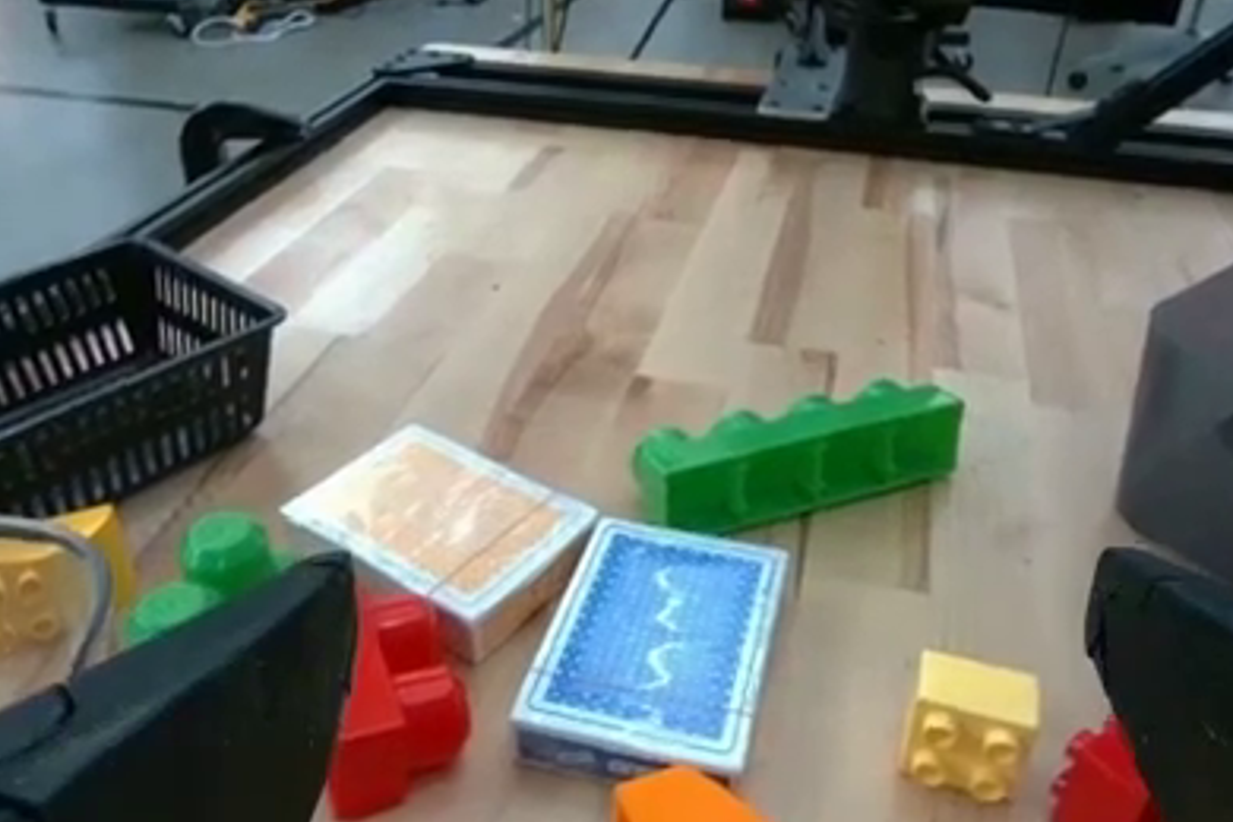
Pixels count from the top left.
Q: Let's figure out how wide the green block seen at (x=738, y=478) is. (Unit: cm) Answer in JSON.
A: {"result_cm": 4.0}
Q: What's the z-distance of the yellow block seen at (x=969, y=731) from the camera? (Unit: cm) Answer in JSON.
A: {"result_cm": 27.2}
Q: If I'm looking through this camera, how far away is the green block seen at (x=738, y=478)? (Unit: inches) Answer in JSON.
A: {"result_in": 14.3}
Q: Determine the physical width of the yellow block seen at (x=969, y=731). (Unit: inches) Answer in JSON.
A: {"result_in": 1.2}
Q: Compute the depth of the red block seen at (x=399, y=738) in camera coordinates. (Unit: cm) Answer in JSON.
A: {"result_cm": 26.6}
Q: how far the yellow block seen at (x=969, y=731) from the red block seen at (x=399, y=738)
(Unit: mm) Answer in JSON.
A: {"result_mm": 150}
